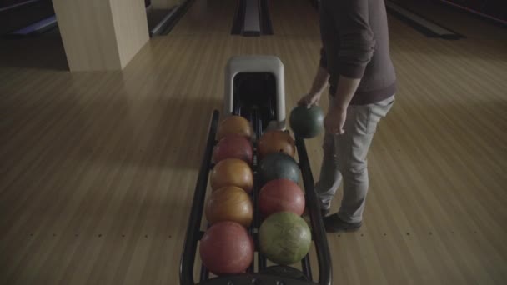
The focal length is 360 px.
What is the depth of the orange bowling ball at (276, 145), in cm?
134.4
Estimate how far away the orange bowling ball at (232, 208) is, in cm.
102.1
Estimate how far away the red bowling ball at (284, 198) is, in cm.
106.0
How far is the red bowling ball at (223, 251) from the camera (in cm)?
89.9
